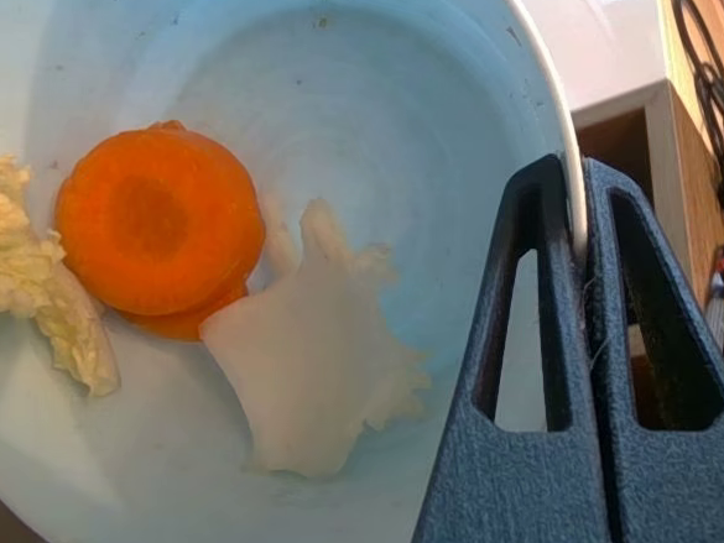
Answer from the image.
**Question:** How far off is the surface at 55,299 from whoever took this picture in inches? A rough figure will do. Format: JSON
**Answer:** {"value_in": 6}

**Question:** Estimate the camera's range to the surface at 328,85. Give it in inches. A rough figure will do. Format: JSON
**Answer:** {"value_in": 6}

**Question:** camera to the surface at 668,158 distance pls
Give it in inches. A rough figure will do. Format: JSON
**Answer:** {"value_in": 17}

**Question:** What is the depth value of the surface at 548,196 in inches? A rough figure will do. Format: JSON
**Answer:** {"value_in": 4}

